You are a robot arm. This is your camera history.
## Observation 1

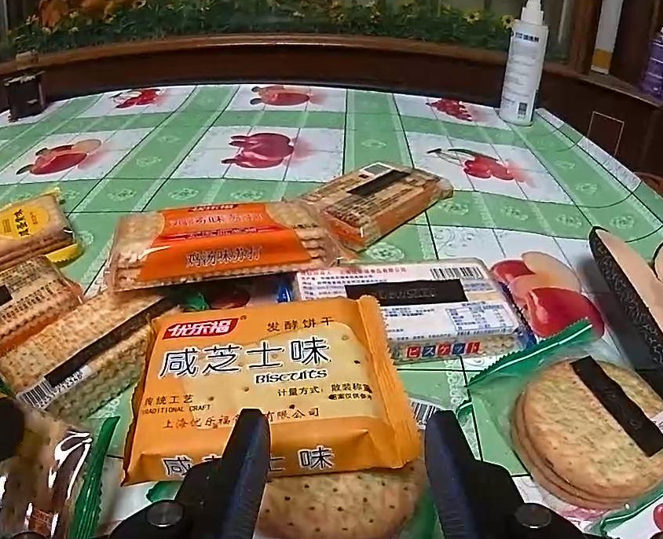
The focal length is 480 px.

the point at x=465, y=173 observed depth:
40.4 cm
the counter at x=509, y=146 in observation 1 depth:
48.5 cm
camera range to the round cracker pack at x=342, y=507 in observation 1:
14.0 cm
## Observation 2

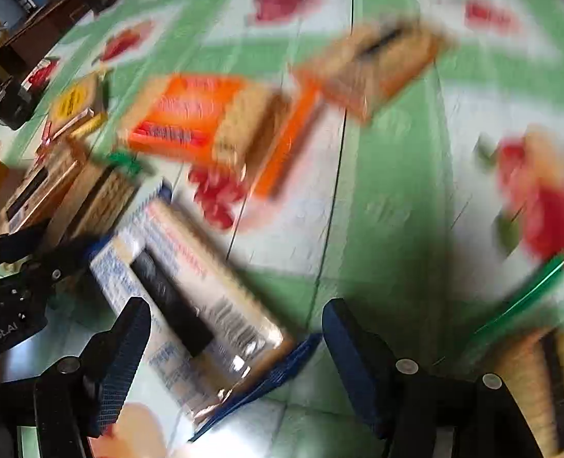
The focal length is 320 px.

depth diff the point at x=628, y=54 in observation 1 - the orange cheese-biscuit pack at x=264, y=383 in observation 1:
103.5 cm
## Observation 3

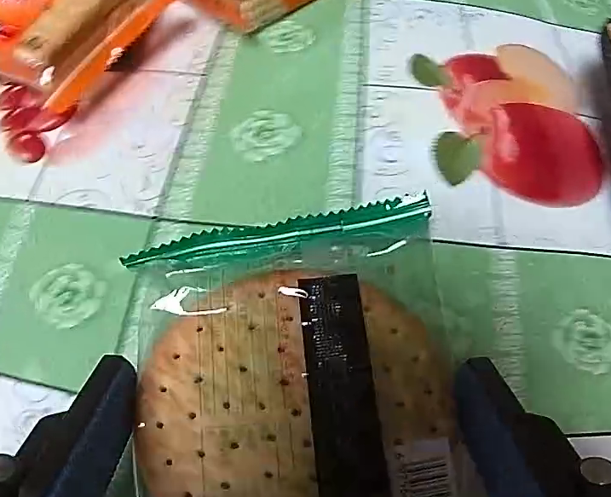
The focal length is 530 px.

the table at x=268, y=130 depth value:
17.7 cm
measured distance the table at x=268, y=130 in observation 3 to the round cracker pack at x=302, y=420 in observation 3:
10.6 cm
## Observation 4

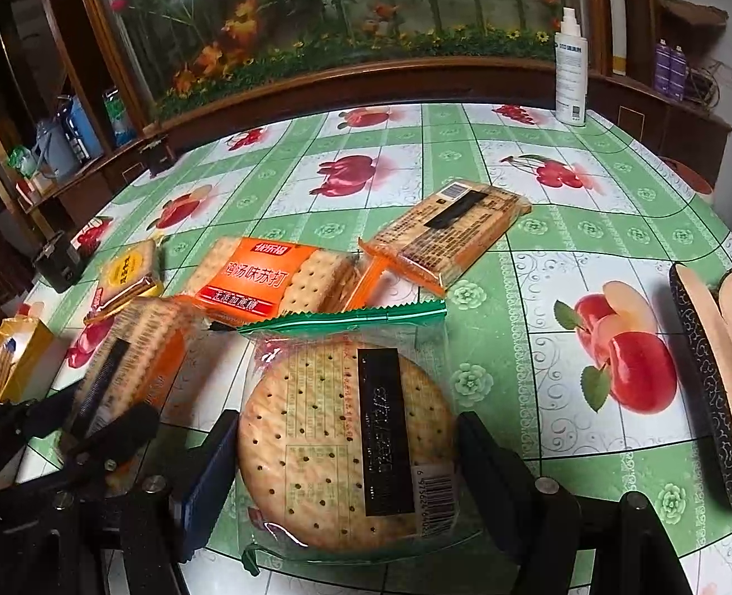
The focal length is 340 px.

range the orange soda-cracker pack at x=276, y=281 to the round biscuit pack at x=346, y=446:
10.7 cm
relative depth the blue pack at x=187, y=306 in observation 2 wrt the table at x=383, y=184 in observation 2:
-2.7 cm
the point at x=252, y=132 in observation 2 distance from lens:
15.6 cm
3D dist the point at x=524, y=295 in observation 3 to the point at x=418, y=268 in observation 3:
3.9 cm
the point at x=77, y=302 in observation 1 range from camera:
21.8 cm
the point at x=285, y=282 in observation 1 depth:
24.1 cm
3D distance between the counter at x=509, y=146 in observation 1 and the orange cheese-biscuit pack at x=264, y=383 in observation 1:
42.8 cm
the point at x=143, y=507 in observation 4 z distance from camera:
5.5 cm
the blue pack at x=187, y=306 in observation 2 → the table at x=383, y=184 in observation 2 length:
11.5 cm
